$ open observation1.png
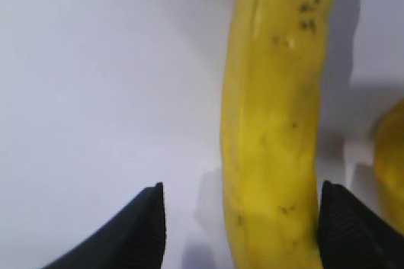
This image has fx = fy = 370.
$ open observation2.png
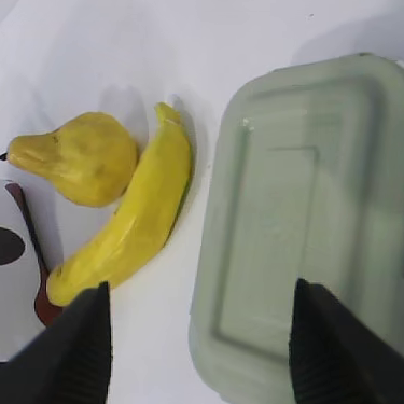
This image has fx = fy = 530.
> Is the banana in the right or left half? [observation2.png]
left
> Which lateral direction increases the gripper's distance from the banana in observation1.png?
left
